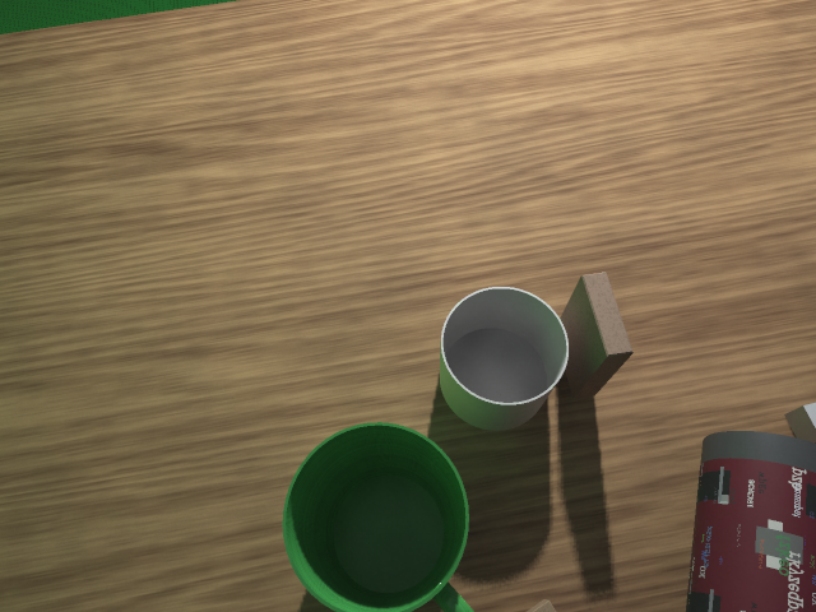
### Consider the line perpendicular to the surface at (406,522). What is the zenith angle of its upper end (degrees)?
0 deg

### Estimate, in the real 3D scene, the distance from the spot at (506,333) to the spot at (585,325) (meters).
0.072 m

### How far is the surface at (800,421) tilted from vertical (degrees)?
0 deg

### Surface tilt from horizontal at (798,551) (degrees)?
2 deg

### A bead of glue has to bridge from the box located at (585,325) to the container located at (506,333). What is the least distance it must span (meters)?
0.011 m

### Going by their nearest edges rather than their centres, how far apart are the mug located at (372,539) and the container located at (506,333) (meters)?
0.041 m

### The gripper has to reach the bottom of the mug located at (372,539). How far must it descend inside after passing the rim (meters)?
0.095 m

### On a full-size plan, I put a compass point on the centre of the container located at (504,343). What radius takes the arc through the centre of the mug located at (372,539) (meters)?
0.116 m

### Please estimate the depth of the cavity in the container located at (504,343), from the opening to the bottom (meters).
0.058 m

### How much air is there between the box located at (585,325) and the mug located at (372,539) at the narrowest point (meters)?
0.101 m

